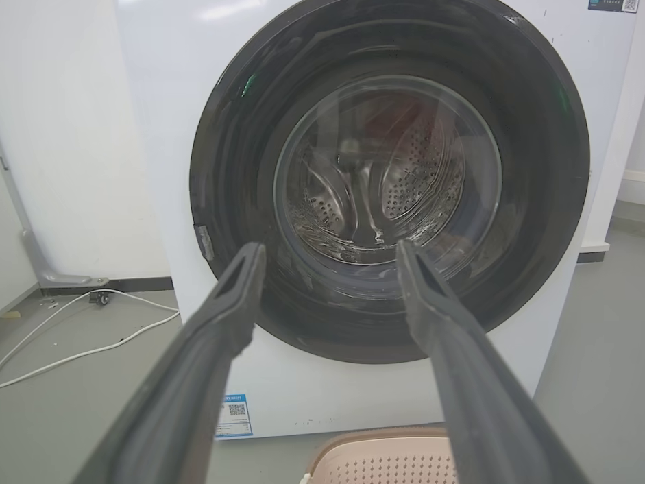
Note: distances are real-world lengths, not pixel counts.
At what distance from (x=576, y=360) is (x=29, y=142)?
5.164 ft

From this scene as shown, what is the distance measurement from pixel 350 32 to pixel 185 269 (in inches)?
14.52

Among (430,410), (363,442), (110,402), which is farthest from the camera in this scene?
(110,402)

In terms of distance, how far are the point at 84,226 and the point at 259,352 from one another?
33.51 inches

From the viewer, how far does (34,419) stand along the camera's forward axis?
2.423 ft

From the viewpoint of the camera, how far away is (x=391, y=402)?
24.22 inches

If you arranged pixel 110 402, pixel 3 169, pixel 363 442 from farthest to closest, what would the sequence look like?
pixel 3 169 → pixel 110 402 → pixel 363 442

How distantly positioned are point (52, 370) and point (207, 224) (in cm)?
78.7

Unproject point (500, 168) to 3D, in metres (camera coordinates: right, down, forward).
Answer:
(0.234, -0.096, 0.427)

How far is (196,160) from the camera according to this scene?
395mm

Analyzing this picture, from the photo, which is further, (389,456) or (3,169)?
(3,169)

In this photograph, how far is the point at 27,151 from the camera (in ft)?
3.15

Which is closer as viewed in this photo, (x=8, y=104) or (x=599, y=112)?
(x=599, y=112)

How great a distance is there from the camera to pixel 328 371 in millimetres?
576

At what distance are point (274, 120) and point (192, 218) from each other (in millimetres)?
170

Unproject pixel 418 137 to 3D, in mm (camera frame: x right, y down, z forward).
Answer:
(132, -145, 454)

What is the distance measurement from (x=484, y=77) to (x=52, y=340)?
1230 mm

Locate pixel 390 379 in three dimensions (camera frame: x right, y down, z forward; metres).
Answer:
(0.119, 0.240, 0.590)

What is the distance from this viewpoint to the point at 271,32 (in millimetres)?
338

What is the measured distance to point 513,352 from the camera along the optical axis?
0.57 metres

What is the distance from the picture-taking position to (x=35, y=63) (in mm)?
860

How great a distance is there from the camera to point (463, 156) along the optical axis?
46.4 cm

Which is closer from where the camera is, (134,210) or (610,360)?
(610,360)
